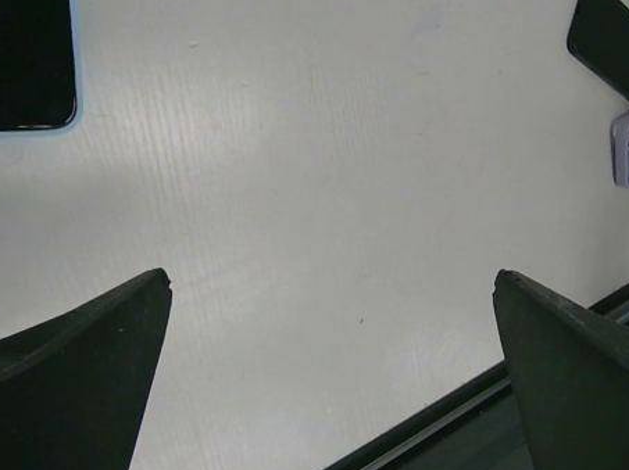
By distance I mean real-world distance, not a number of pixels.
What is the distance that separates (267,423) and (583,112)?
1.291 ft

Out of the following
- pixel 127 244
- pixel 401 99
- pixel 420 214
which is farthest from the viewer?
pixel 420 214

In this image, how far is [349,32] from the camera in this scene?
0.34 meters

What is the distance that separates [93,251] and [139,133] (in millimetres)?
66

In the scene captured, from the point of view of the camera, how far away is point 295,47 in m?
0.33

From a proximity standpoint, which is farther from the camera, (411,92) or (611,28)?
(611,28)

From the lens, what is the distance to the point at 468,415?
1.586 ft

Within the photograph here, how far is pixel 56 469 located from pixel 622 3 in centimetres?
58.0

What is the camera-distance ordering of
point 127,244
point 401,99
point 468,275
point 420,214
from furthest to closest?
1. point 468,275
2. point 420,214
3. point 401,99
4. point 127,244

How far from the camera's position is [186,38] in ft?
0.95

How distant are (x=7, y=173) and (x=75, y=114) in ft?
0.14

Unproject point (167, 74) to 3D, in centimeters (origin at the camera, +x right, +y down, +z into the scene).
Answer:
(-7.8, -8.5, 28.9)

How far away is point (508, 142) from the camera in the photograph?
44.5 centimetres

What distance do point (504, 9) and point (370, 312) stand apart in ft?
0.85

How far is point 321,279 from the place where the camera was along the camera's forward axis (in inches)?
14.50

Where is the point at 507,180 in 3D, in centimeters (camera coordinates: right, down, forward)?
(16.4, -4.6, 45.4)

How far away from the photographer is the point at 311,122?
0.34 m

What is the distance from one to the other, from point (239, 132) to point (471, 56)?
199 millimetres

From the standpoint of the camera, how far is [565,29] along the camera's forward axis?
0.46 meters

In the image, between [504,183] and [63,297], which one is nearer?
[63,297]

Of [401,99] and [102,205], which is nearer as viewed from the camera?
[102,205]

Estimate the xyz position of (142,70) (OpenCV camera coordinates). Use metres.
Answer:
(-0.089, -0.085, 0.282)

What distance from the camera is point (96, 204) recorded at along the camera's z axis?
283 mm
